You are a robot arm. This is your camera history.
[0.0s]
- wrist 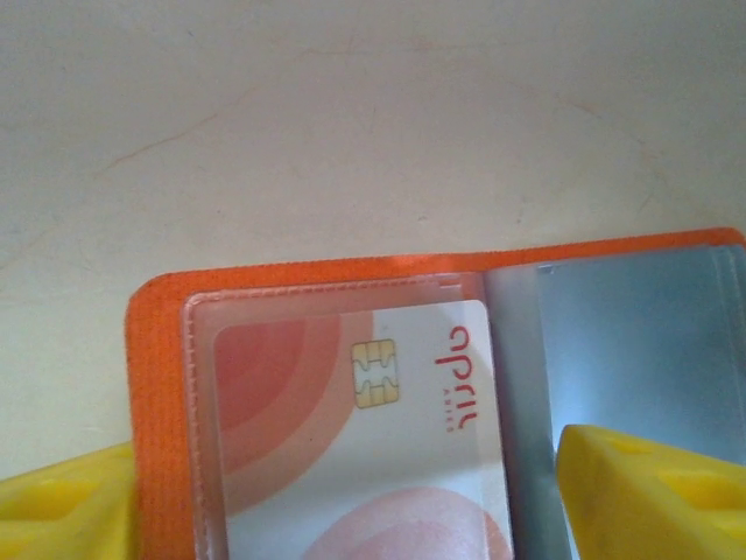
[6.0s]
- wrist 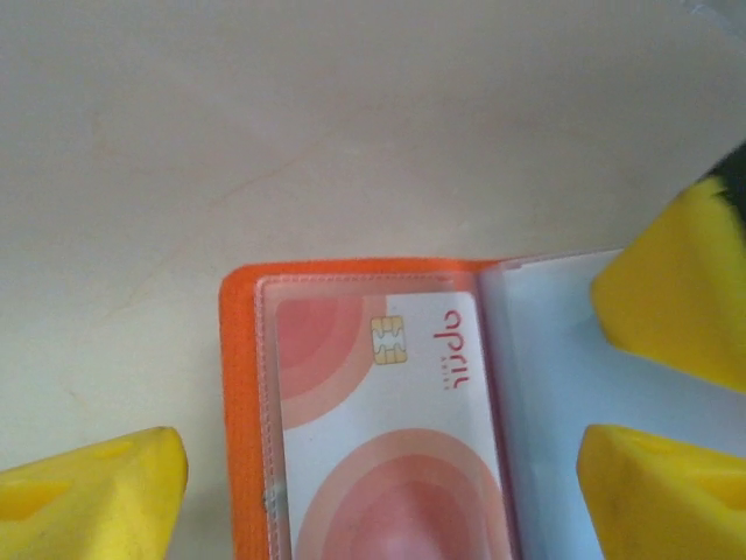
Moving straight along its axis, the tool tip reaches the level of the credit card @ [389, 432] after 1.0 cm.
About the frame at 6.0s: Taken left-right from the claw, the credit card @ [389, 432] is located 0.2 cm right.
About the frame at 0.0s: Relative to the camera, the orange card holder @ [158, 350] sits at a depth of 6.9 cm.
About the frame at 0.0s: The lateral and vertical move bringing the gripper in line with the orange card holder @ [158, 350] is 3.4 cm left and 3.2 cm up.
